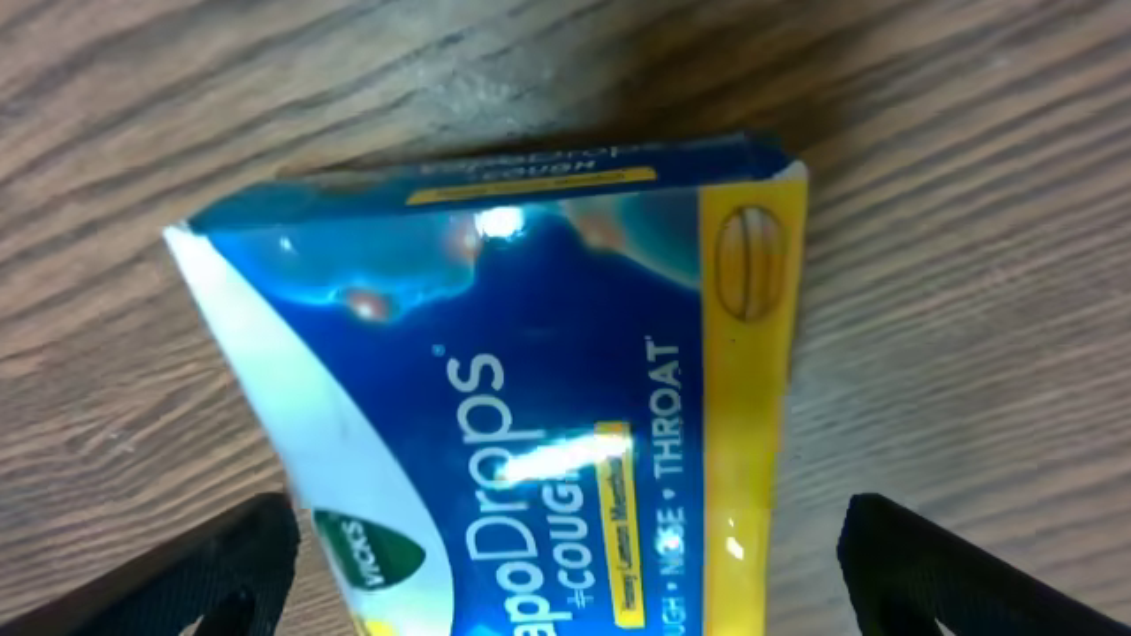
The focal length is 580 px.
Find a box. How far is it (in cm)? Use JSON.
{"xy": [500, 320], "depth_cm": 7.5}
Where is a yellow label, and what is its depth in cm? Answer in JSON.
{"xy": [614, 469], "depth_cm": 8.4}
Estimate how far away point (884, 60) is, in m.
0.086
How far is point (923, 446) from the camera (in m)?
0.120
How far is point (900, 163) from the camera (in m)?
0.093
